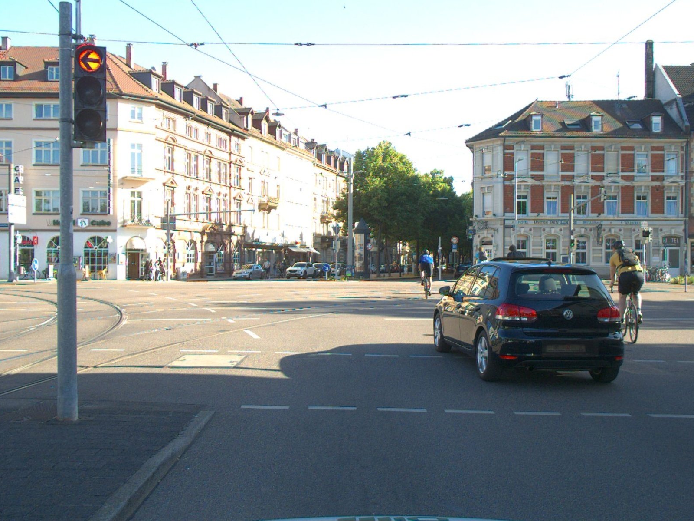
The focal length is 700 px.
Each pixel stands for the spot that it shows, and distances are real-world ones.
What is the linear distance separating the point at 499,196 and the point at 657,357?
1880 inches

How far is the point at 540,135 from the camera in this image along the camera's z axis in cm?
5713

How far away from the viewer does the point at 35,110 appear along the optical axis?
57461 millimetres

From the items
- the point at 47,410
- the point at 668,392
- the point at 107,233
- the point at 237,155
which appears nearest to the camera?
the point at 47,410

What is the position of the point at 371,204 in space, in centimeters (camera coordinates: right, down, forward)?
(233, -505, 6614)

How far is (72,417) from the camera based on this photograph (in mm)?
6099

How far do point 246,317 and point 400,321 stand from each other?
12.1 feet

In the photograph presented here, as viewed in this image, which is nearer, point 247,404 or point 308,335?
point 247,404

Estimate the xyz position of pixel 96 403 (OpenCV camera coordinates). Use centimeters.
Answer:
(-249, 136, 700)

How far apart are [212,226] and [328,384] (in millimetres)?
62094

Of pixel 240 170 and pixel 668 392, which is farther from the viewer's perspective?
pixel 240 170

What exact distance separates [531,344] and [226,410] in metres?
3.48

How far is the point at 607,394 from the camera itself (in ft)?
26.4

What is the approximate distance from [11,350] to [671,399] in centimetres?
923

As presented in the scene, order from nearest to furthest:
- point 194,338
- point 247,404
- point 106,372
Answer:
point 247,404, point 106,372, point 194,338

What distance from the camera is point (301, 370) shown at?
30.2 feet

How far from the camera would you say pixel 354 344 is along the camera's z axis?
1185 cm

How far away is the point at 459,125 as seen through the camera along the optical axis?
22.6 metres

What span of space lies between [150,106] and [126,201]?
25.9 feet

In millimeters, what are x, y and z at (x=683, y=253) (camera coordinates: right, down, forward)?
(27917, -569, 57769)

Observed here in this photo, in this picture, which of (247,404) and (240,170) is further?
(240,170)

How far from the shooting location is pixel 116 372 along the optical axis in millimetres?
8676

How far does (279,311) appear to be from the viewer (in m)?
19.0
